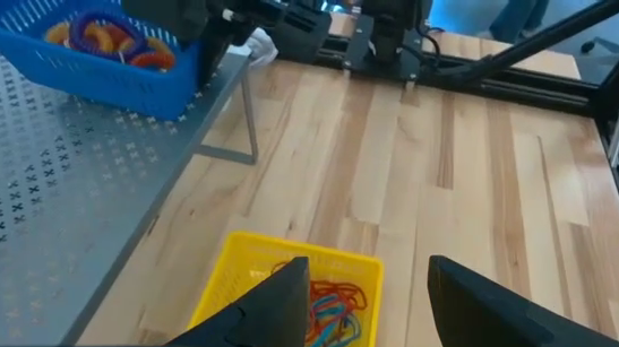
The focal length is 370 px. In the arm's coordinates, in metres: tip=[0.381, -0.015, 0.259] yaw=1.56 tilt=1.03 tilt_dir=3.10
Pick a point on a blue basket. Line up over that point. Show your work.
Blue basket: at (14, 22)
Spot straight below the gripper: below the picture
Offset right in the picture ≈ -0.252 m
Offset up in the picture ≈ 0.223 m
Picture right, in the arm's axes = (cos(yaw), sin(yaw)) = (cos(1.56), sin(1.56)) = (0.011, 1.000)
Picture up, in the arm's axes = (-sin(yaw), cos(yaw)) = (-1.000, 0.011)
Move = offset right × picture right + offset up × picture up = -0.252 × (0.011, 1.000) + 0.223 × (-1.000, 0.011) = (-0.226, -0.250) m
Goal = tip + move = (0.381, -0.015) + (-0.226, -0.250) = (0.155, -0.265) m
Length of the move = √((-0.226)² + (-0.250)²) = 0.337 m
Lined up already (within 0.02 m)? 0.337 ≥ 0.02, so no
